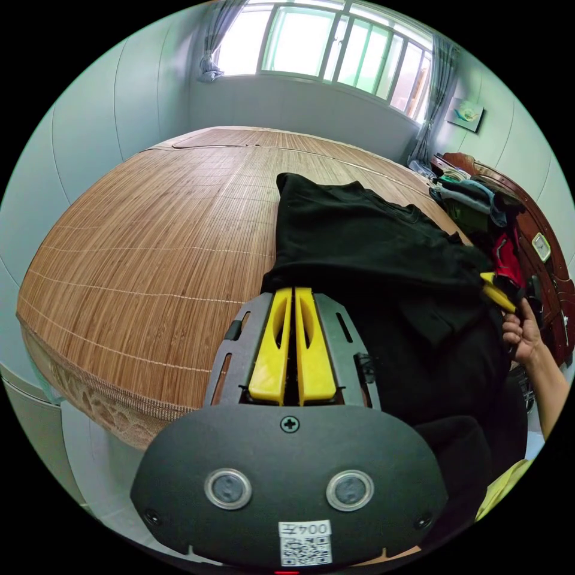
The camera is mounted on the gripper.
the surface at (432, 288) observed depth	25 cm.
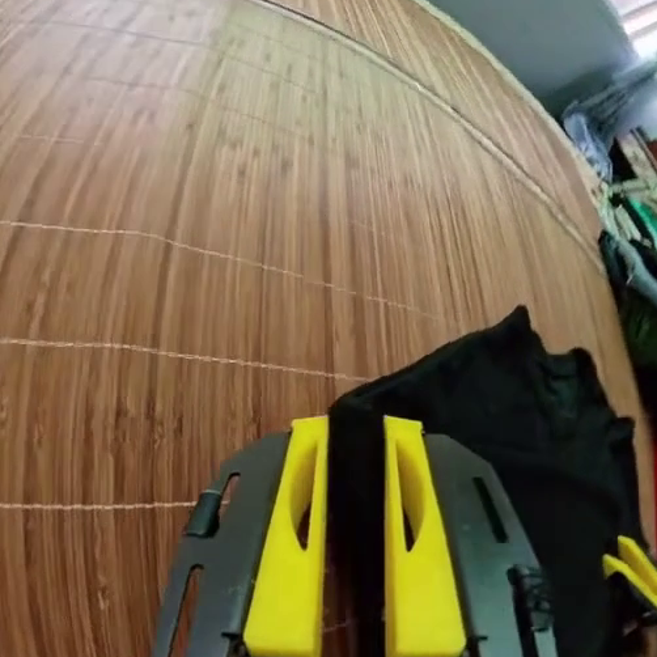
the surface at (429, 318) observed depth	37 cm.
